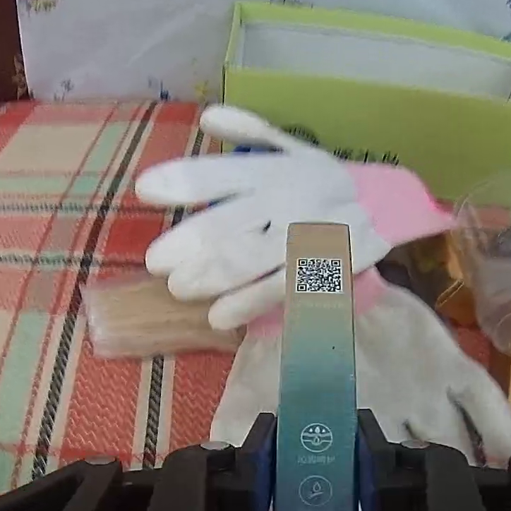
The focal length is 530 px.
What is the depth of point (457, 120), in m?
0.328
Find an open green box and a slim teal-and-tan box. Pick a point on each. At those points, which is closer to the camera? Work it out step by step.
Open green box: pixel (414, 128), depth ≈ 33.3 cm
Slim teal-and-tan box: pixel (317, 353), depth ≈ 14.8 cm
Comparison: 14.8 < 33.3
Answer: slim teal-and-tan box
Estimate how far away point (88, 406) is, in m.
0.229
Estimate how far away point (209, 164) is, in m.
0.264
